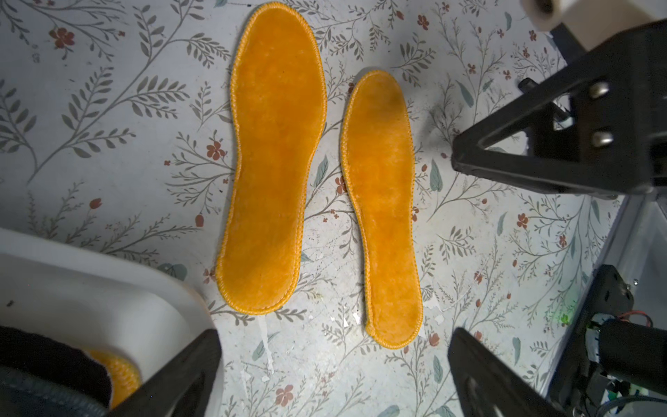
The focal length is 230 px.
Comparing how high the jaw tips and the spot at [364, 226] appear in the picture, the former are lower.
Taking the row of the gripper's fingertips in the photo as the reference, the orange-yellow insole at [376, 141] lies above it.
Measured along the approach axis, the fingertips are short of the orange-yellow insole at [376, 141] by 0.160m.
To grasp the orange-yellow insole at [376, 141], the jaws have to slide right.
